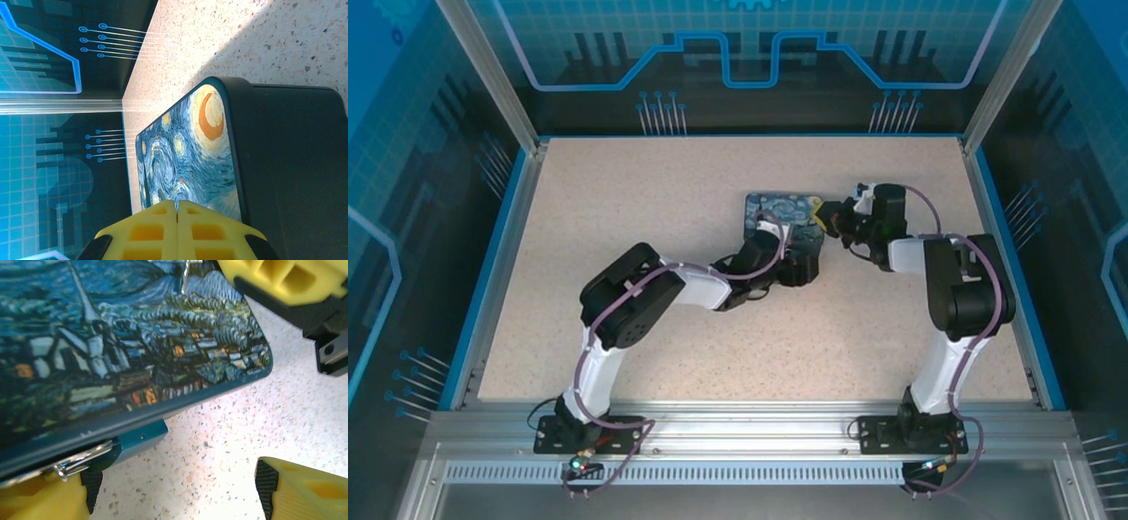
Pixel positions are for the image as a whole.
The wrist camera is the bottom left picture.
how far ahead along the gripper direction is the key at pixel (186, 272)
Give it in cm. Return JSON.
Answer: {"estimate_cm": 2.1}
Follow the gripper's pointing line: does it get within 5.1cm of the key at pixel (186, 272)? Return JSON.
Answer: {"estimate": false}
